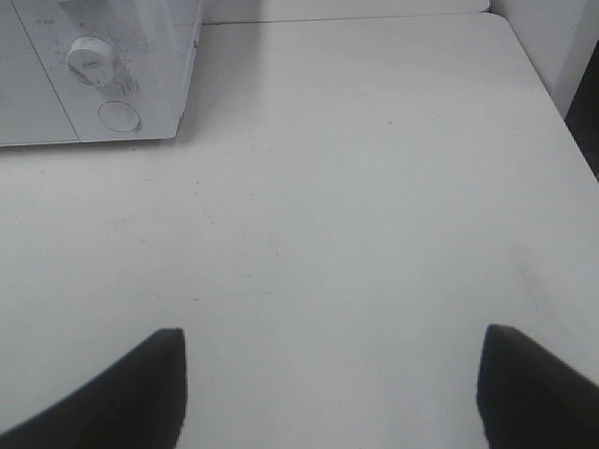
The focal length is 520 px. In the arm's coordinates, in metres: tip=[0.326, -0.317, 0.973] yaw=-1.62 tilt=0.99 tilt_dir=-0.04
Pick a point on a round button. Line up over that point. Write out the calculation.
Round button: pixel (117, 115)
Going straight down, the gripper lands: below the image
Offset right in the image ≈ -0.194 m
Offset up in the image ≈ 0.327 m
Image right, in the arm's axes = (cos(yaw), sin(yaw)) = (cos(-1.62), sin(-1.62)) = (-0.049, -0.999)
Image up, in the arm's axes = (-sin(yaw), cos(yaw)) = (0.999, -0.049)
Move = offset right × image right + offset up × image up = -0.194 × (-0.049, -0.999) + 0.327 × (0.999, -0.049) = (0.336, 0.178) m
Target = tip + move = (0.326, -0.317) + (0.336, 0.178) = (0.662, -0.139) m
Distance to move = √(0.336² + 0.178²) = 0.380 m
Lined up before the move (within 0.02 m)? 0.380 ≥ 0.02, so no
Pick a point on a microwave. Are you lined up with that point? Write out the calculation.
Microwave: pixel (94, 68)
Going straight down, the gripper lands: below the image
Offset right in the image ≈ -0.192 m
Offset up in the image ≈ 0.315 m
Image right, in the arm's axes = (cos(yaw), sin(yaw)) = (cos(-1.62), sin(-1.62)) = (-0.049, -0.999)
Image up, in the arm's axes = (-sin(yaw), cos(yaw)) = (0.999, -0.049)
Move = offset right × image right + offset up × image up = -0.192 × (-0.049, -0.999) + 0.315 × (0.999, -0.049) = (0.324, 0.176) m
Target = tip + move = (0.326, -0.317) + (0.324, 0.176) = (0.650, -0.141) m
Distance to move = √(0.324² + 0.176²) = 0.369 m
Lined up (within 0.02 m)? 0.369 ≥ 0.02, so no
